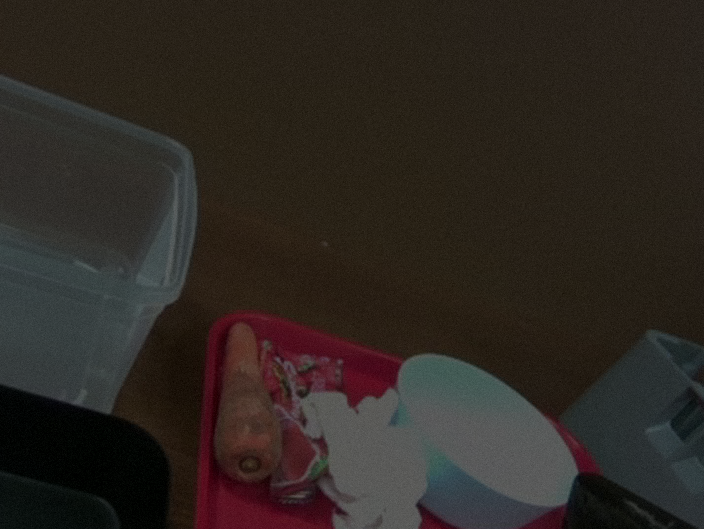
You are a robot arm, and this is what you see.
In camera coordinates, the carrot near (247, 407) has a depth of 321 millimeters.
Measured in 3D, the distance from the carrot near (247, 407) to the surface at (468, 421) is 172 millimeters.
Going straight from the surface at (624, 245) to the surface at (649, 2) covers 230 millimeters.
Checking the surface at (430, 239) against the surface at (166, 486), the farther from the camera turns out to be the surface at (430, 239).
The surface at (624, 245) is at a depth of 688 millimeters.
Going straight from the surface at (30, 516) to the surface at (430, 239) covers 477 millimeters.
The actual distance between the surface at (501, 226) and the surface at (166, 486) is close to 483 millimeters.
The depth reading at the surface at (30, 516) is 248 millimeters.
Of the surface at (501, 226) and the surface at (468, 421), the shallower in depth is the surface at (468, 421).
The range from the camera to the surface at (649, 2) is 578 millimeters.
